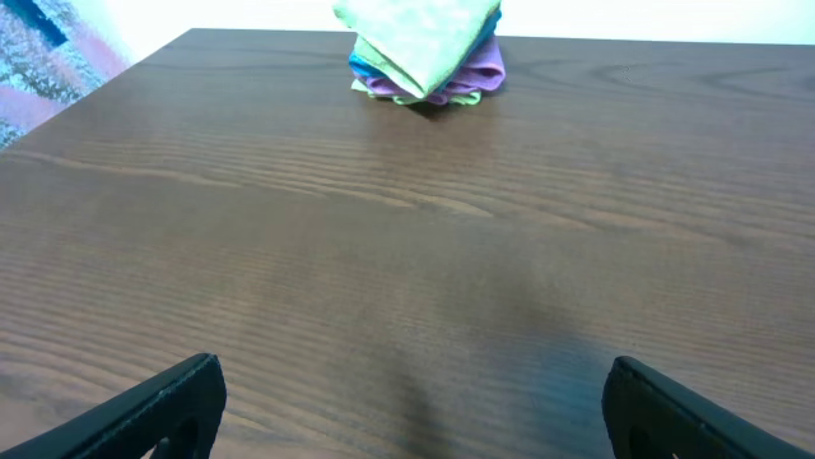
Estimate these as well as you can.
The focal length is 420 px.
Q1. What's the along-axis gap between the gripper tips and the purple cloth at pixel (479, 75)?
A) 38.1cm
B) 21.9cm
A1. A) 38.1cm

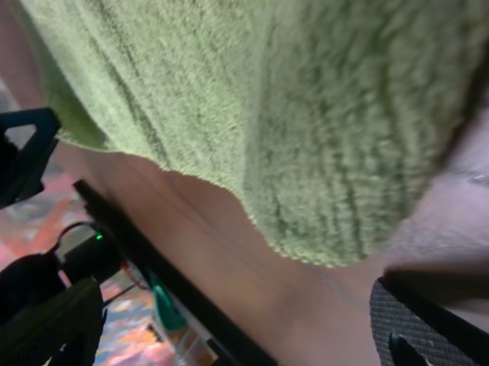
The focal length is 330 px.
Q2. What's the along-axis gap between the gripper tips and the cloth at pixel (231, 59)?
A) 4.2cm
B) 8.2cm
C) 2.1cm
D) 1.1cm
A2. C) 2.1cm

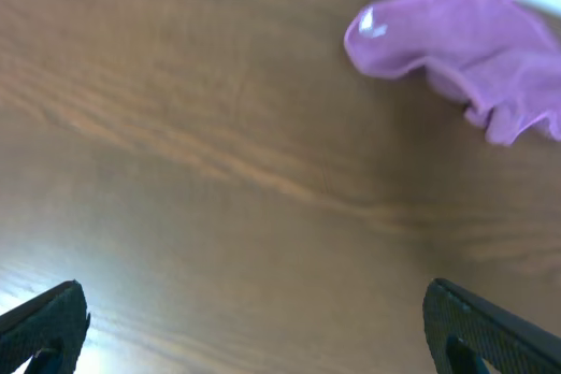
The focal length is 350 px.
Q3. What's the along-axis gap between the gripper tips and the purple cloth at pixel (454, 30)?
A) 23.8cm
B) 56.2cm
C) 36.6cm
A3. C) 36.6cm

